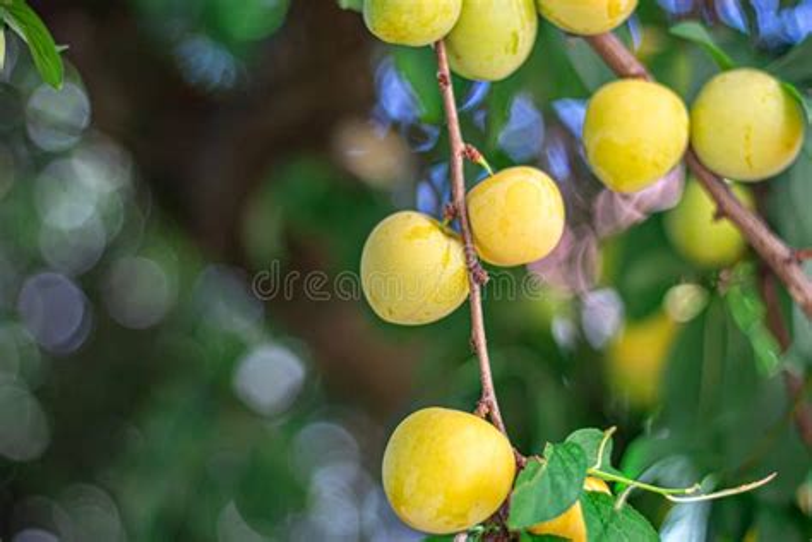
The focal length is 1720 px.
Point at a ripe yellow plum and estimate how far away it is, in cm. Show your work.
Pixel: (446, 470)
Endpoints: (384, 477), (514, 462)
Apparent size = √((514 − 384)² + (477 − 462)²) = 131 px
Physical size ≈ 2.8 cm
Distance from the camera = focal length × physical size / apparent size = 1720 × 2.8 / 131 = 36.8 cm
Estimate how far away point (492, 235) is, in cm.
40.7
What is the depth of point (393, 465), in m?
0.383
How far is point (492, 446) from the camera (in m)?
0.371
